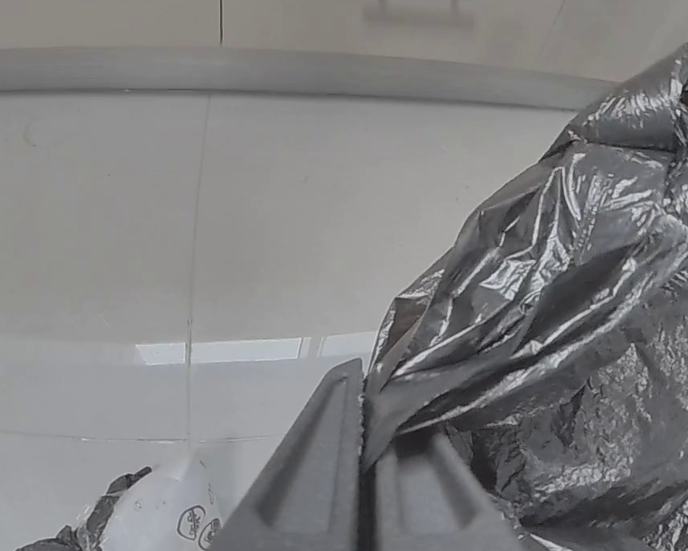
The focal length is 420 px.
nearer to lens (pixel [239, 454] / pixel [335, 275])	Pixel [239, 454].
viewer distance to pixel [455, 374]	7 cm.
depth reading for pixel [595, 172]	8 cm.
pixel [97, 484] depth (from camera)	31 cm.
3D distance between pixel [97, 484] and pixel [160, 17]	47 cm.
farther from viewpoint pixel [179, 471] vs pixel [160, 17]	Pixel [160, 17].
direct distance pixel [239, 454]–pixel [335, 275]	20 cm.
